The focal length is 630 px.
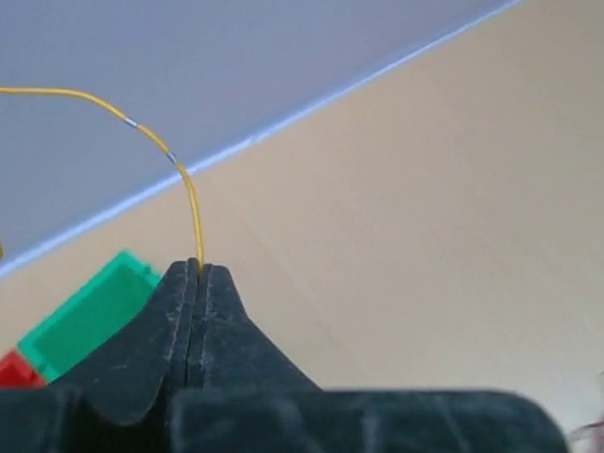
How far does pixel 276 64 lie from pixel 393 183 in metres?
0.175

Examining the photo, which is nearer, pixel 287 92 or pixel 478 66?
pixel 287 92

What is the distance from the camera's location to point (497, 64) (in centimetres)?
75.6

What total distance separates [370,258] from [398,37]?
11.61 inches

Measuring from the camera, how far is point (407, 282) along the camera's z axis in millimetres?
584

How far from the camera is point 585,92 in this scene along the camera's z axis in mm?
714

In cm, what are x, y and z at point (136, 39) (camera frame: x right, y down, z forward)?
(-14.8, -16.8, 54.4)

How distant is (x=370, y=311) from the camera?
1.868ft

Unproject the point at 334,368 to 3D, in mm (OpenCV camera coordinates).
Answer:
(25, 119, 538)

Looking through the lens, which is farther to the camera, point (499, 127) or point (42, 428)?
point (499, 127)

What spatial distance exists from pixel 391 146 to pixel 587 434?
1.082 feet

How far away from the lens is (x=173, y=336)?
0.314 ft

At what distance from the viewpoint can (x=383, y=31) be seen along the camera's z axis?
72.6 centimetres

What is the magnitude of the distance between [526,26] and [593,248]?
33.4 cm

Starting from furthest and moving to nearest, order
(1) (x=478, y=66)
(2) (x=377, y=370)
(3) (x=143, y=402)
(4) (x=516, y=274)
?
(1) (x=478, y=66)
(4) (x=516, y=274)
(2) (x=377, y=370)
(3) (x=143, y=402)

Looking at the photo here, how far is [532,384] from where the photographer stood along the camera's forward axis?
0.520 meters

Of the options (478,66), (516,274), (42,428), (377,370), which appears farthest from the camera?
(478,66)

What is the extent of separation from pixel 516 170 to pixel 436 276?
15.4 cm

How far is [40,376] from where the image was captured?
18.24 inches

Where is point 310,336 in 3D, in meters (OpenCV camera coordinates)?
(0.005, 0.096, 0.557)

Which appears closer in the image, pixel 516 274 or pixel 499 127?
pixel 516 274

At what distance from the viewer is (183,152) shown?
2.199ft

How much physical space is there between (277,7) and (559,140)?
320 millimetres
